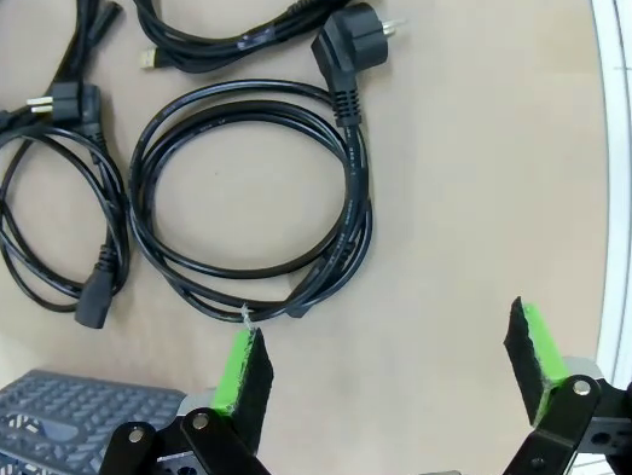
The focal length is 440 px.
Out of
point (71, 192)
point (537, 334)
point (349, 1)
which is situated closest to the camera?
point (537, 334)

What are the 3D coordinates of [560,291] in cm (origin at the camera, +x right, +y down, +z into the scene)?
(16.2, 3.7, 26.0)

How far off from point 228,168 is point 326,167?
0.209 feet

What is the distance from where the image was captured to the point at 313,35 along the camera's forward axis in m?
0.25

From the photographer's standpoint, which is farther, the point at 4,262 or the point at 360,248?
the point at 4,262

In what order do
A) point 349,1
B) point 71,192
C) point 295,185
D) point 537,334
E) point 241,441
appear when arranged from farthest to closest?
point 71,192, point 295,185, point 349,1, point 537,334, point 241,441

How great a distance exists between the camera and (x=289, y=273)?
0.937 ft

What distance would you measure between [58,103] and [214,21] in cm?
11.8

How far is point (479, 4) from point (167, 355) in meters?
0.33

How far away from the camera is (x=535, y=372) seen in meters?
0.10

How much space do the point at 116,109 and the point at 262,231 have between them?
0.451 feet

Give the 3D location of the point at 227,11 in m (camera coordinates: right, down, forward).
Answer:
(-0.057, -0.144, 0.252)

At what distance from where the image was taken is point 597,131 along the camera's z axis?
0.761 feet

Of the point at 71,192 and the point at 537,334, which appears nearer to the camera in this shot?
the point at 537,334

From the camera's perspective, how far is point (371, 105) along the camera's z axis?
253mm

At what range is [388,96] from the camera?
250 mm

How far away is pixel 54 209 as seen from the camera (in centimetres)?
30.8

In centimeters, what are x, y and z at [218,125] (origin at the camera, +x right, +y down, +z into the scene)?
(-6.2, -7.1, 26.6)

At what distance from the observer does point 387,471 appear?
31.4 cm

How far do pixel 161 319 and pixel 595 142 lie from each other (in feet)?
1.07

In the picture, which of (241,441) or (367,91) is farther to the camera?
(367,91)

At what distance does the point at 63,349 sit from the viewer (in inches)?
13.44

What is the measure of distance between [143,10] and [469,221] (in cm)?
24.9
